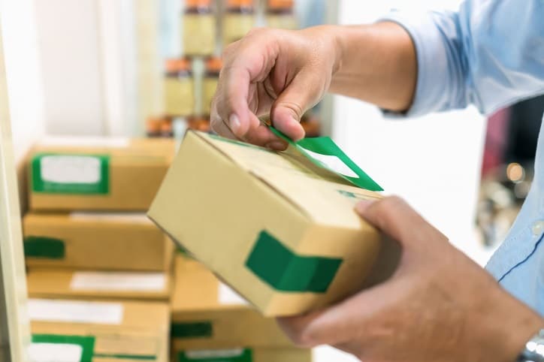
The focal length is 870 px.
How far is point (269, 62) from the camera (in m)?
0.778
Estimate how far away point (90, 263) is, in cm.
117.7
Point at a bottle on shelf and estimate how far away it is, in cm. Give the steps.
Location: (179, 88)
Endpoints: (178, 58), (179, 116)
Span in the image = sqrt((179 - 178)^2 + (116 - 58)^2) = 58 px
Real span ≈ 10.3 cm
Distance = focal length * real span / span in the image = 870 * 10.3 / 58 = 154.5 cm
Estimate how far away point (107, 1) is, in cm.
135.9
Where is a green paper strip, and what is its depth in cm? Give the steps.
Location: (331, 150)
Endpoints: (270, 128), (382, 189)
Span in the image = sqrt((382 - 270)^2 + (189 - 128)^2) = 128 px
Real span ≈ 10.7 cm
Distance = focal length * real span / span in the image = 870 * 10.7 / 128 = 72.7 cm
